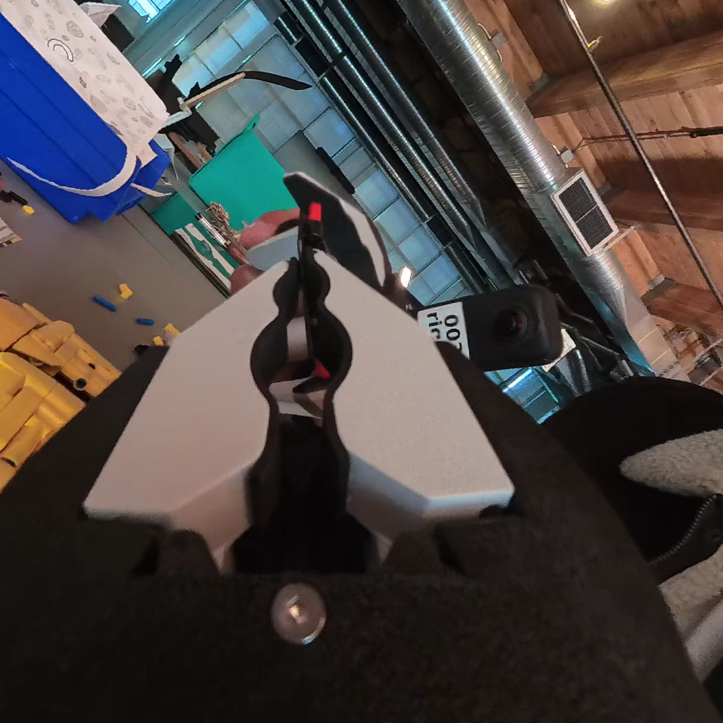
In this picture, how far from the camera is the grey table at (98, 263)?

Approx. 41.6 centimeters.

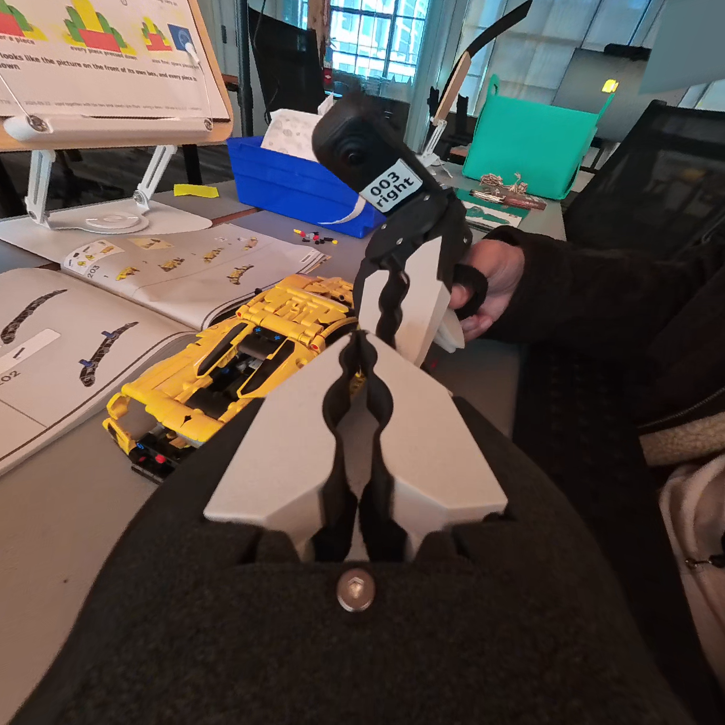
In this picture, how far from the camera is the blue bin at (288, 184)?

Approx. 56.4 centimeters.

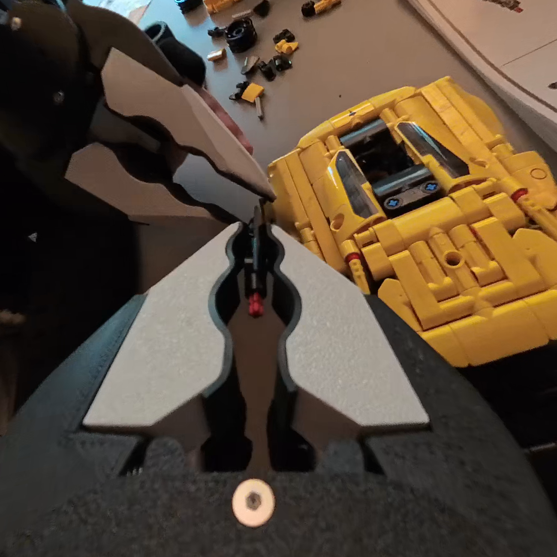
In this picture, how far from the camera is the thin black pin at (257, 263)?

Approx. 12.5 centimeters.

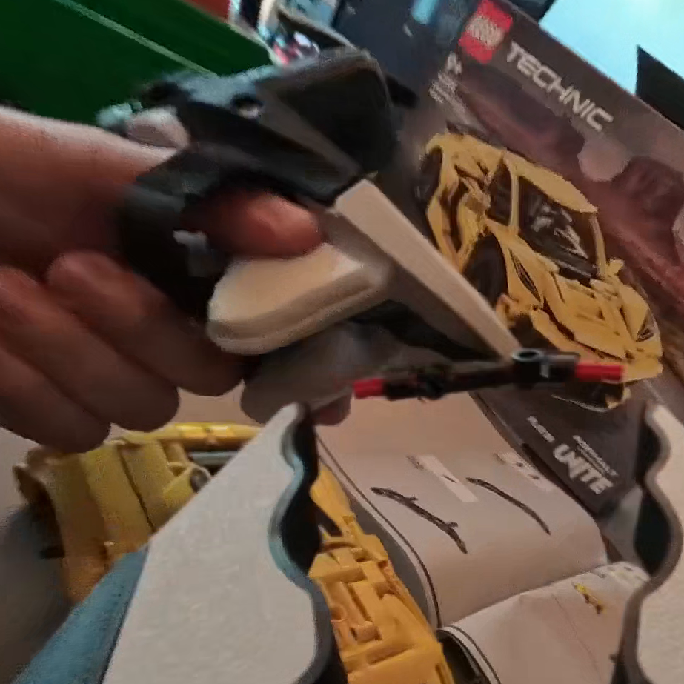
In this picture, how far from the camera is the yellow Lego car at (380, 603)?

Approx. 20.7 centimeters.

